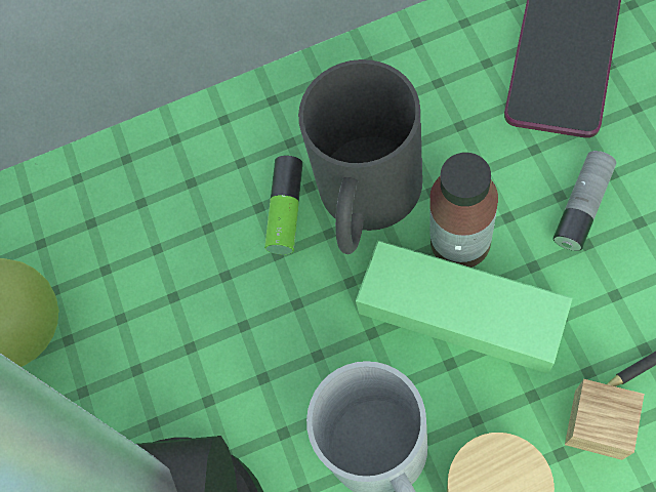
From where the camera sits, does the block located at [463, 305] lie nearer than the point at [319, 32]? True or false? True
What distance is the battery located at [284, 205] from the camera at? 0.63 meters
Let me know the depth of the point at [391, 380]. 0.51 meters
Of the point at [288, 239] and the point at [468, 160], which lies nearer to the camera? The point at [468, 160]
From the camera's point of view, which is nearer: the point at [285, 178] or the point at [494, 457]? The point at [494, 457]
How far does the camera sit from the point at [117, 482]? 0.36 meters
